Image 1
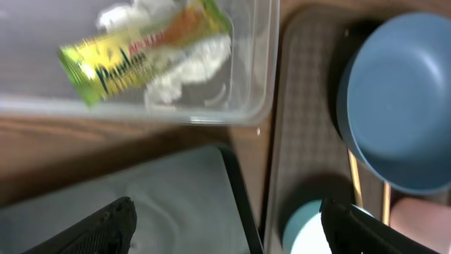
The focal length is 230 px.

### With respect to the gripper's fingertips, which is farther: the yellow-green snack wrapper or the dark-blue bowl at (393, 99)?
the dark-blue bowl

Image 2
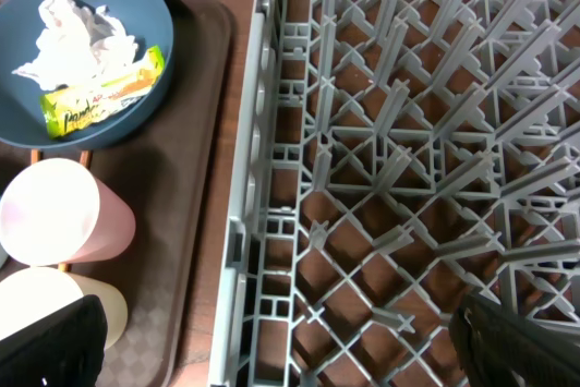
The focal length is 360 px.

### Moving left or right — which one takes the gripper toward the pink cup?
left

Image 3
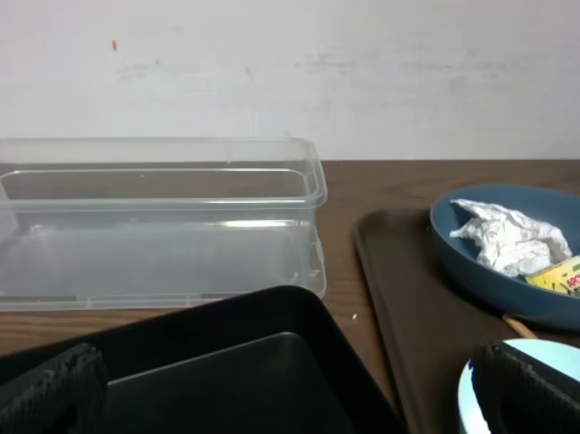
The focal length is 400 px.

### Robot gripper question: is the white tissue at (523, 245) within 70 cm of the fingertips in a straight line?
yes

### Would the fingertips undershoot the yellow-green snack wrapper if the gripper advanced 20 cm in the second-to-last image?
yes

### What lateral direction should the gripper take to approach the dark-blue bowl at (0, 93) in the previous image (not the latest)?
left

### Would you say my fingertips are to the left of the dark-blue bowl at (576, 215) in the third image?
yes

